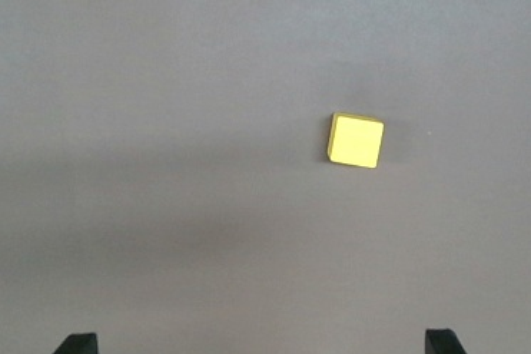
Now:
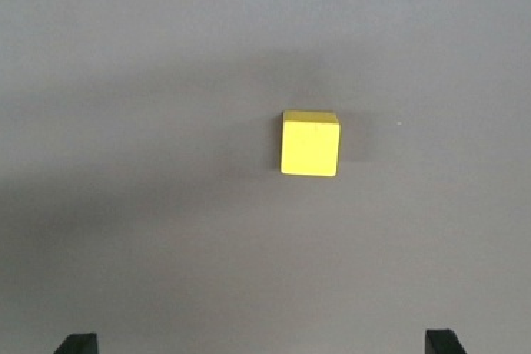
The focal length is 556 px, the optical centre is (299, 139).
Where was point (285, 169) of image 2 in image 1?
[333, 158]
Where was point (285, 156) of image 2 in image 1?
[334, 146]
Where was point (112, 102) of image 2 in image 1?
[191, 90]
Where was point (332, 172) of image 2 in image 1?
[374, 164]
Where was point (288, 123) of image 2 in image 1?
[340, 118]
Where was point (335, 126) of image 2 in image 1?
[380, 125]
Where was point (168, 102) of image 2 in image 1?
[238, 95]
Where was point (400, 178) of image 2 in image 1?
[425, 181]
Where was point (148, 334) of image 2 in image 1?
[189, 302]
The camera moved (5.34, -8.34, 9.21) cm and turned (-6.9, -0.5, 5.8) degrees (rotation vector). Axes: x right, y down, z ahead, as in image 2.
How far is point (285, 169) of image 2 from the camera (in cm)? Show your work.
In image 1: (333, 158)
Lens distortion: small
Without the rotation = (333, 158) rotated by (6.9, 0.5, -5.8) degrees = (336, 87)
Parallax in y = 87 − 169 = -82 px
Pixels from centre = 87 − 139 = -52 px
Depth = (focal length × move down − pixels from centre × move ahead) / parallax = (556 × (-8.34) − (-52) × 9.21) / (-82) = (-4637.04 − (-478.92)) / (-82) = -4158.12 / (-82) = 50.7 cm
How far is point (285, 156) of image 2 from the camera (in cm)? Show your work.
In image 1: (334, 146)
Lens distortion: small
Without the rotation = (334, 146) rotated by (6.9, 0.5, -5.8) degrees = (336, 75)
Parallax in y = 75 − 156 = -81 px
Pixels from centre = 75 − 139 = -64 px
Depth = (focal length × move down − pixels from centre × move ahead) / parallax = (556 × (-8.34) − (-64) × 9.21) / (-81) = (-4637.04 − (-589.44)) / (-81) = -4047.6 / (-81) = 50.0 cm
